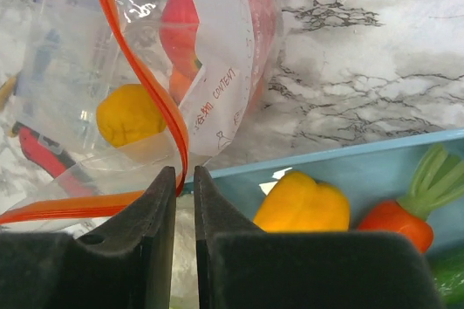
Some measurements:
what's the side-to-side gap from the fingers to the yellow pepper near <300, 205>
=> 7.7 cm right
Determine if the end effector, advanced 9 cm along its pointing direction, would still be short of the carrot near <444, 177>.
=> no
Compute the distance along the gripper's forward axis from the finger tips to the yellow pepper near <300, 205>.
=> 3.2 cm
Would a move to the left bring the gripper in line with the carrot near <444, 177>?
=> no
